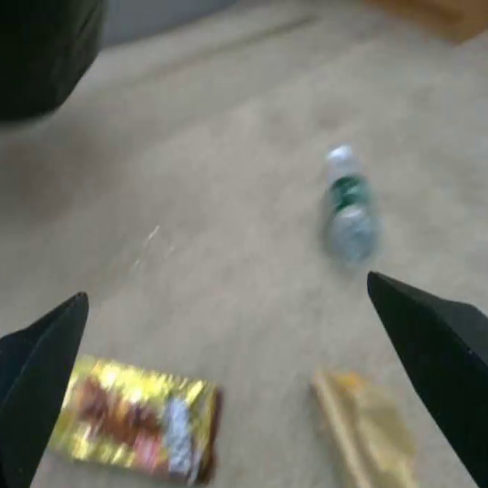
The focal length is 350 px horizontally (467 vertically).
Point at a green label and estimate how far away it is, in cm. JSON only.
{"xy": [347, 191], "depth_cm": 43.5}
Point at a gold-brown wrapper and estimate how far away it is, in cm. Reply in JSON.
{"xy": [133, 418], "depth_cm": 30.9}
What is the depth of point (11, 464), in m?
0.08
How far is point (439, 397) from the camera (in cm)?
9.4
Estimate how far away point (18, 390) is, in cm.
8.0
